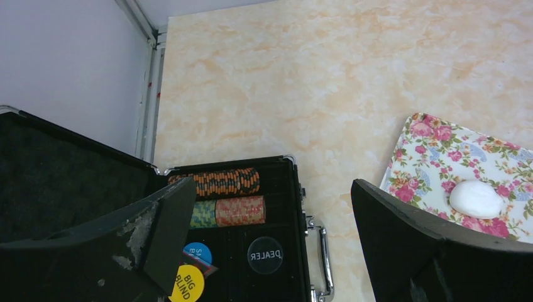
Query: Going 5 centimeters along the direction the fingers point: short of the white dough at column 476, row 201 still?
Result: Yes.
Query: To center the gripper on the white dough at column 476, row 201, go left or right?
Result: Right.
